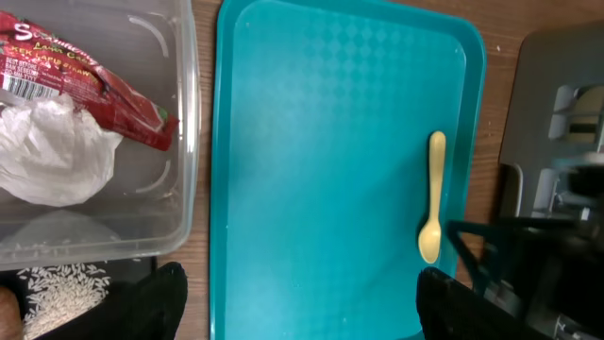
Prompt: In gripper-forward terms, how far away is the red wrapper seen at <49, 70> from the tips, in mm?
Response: Approximately 167 millimeters

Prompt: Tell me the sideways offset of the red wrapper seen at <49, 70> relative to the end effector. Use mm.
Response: 190 millimeters left

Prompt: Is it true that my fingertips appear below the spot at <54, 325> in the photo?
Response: No

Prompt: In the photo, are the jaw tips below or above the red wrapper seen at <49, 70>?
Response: Below

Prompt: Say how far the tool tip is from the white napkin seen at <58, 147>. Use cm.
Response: Approximately 21.6 centimeters

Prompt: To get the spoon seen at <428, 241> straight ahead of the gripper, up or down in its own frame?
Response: Down

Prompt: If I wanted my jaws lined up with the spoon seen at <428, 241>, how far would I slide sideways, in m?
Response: 0.156 meters right

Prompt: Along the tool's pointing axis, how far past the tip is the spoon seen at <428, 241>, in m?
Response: Approximately 0.230 meters

